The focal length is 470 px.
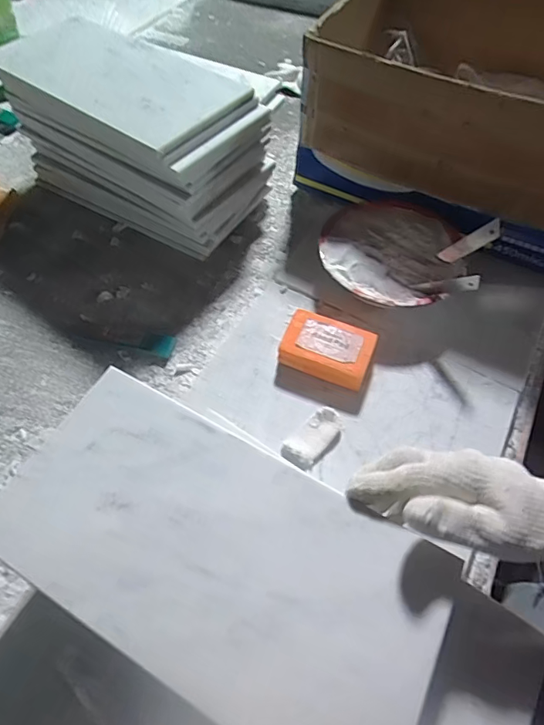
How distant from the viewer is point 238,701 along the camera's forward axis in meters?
0.29

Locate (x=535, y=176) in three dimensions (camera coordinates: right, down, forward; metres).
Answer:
(0.274, -0.194, 0.476)

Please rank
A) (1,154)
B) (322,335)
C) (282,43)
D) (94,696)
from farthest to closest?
(282,43)
(1,154)
(322,335)
(94,696)

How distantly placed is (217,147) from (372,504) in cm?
39.6

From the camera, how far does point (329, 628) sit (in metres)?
0.31

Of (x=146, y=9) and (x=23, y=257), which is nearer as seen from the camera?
(x=23, y=257)

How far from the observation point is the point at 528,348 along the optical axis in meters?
0.54

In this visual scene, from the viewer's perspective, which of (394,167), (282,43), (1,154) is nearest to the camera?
(394,167)

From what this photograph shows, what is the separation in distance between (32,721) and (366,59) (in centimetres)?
64.6

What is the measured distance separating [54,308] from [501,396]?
1.703 ft

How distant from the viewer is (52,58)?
550 millimetres

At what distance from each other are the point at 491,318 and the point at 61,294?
522 mm

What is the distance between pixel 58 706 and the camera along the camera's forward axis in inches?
14.22

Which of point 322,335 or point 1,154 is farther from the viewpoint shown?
point 1,154

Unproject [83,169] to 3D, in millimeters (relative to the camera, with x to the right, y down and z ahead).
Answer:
(-248, -256, 606)

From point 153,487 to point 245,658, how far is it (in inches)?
4.83

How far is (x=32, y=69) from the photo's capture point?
0.53 m

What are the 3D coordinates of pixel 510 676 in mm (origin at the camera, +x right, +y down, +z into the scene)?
(157, 205, 325)

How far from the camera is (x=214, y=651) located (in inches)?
11.80

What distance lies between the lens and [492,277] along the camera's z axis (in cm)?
57.8

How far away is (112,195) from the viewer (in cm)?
61.5

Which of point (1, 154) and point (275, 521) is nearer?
point (275, 521)

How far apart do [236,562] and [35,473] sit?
0.16 m
